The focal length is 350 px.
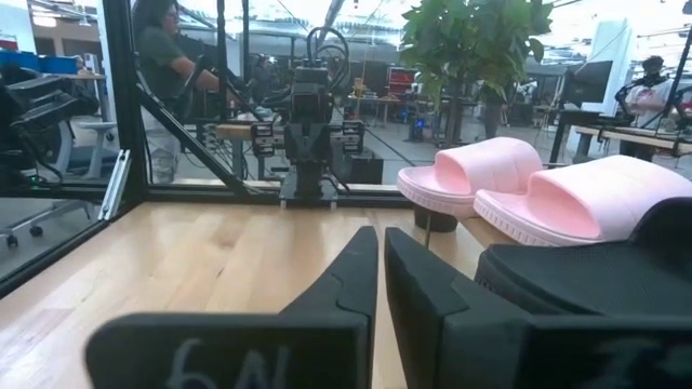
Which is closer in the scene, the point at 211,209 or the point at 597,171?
the point at 597,171

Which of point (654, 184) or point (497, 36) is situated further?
point (497, 36)

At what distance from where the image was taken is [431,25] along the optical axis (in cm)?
52.4

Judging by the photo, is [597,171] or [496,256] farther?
[597,171]

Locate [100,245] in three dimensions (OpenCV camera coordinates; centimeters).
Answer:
(-37.2, 8.1, 53.2)

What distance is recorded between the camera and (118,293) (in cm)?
41.6

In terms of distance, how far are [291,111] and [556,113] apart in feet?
12.822

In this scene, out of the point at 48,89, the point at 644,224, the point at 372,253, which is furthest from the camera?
the point at 48,89

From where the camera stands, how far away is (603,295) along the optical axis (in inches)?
5.80

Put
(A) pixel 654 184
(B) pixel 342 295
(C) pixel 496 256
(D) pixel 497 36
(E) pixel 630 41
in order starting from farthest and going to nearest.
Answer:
1. (E) pixel 630 41
2. (D) pixel 497 36
3. (A) pixel 654 184
4. (C) pixel 496 256
5. (B) pixel 342 295

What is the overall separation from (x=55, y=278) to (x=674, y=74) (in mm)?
3757

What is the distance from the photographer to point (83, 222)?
0.614 metres

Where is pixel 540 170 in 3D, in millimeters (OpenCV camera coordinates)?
(180, -21, 318)

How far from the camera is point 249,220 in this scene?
26.16 inches

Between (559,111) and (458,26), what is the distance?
12.240ft

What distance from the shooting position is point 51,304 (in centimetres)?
38.9

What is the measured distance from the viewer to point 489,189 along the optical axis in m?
0.312

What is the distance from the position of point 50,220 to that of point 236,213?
8.436ft

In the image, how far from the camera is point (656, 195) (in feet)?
0.756

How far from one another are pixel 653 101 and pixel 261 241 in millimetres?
3466

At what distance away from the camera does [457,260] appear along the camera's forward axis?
21.76 inches

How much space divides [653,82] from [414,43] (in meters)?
3.274

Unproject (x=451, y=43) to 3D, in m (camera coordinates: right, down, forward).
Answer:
(0.164, -0.226, 0.528)
